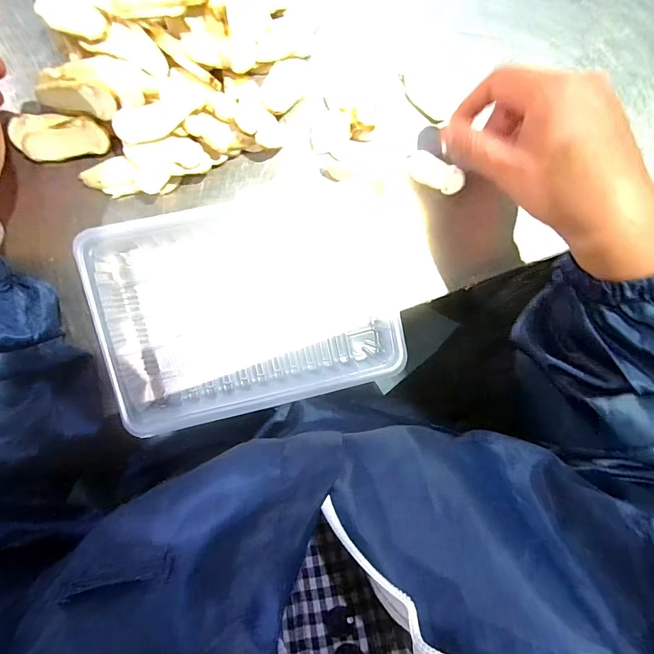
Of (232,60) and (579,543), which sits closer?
(579,543)

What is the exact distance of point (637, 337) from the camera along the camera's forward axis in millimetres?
219

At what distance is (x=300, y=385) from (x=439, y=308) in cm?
32.1

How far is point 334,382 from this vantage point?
29.8 cm

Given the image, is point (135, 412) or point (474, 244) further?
point (474, 244)

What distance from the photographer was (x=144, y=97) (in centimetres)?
25.7

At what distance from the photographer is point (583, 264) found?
0.232m

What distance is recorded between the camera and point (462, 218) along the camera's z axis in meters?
0.308

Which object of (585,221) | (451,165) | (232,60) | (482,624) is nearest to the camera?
(482,624)

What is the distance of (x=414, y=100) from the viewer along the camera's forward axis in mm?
303

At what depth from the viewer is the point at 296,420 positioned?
0.964ft

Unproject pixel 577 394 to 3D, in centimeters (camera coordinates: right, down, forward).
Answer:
(16.8, 4.5, 25.3)

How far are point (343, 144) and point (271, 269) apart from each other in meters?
0.111

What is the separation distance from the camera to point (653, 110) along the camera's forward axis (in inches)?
13.05

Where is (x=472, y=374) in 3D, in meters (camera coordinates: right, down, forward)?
(0.206, 0.067, 0.538)

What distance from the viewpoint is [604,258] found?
21.7cm

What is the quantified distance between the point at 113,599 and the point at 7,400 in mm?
137

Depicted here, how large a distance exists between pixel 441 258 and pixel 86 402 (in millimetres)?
293

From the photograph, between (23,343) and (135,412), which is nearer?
(23,343)

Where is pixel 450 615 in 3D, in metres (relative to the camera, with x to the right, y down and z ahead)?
(0.051, 0.118, 0.154)

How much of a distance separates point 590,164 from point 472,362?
1.202 ft

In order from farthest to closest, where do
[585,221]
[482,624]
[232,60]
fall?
[232,60]
[585,221]
[482,624]

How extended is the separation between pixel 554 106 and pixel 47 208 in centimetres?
33.6
